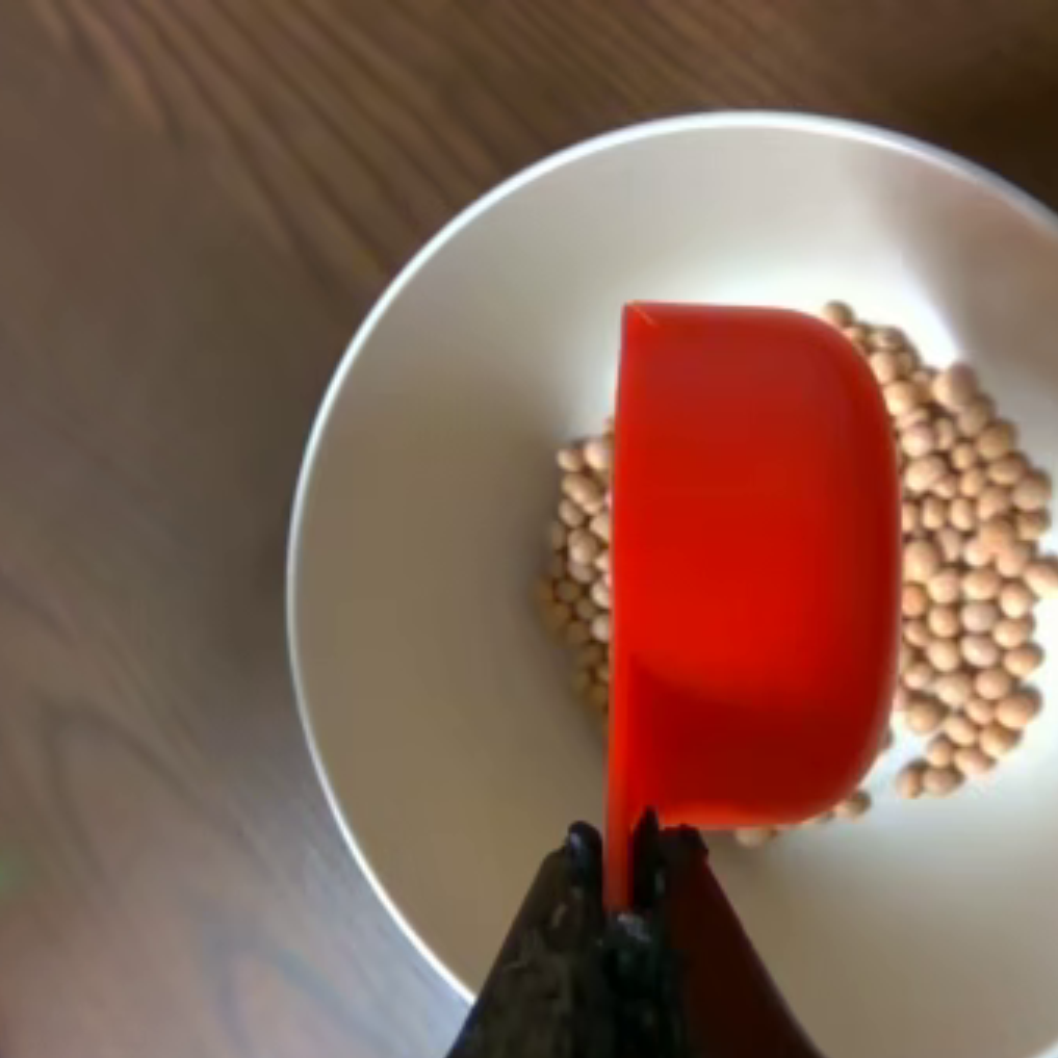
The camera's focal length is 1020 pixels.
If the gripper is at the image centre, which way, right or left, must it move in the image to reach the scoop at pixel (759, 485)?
Right.

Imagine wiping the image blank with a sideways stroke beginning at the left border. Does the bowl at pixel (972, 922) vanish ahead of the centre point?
No.

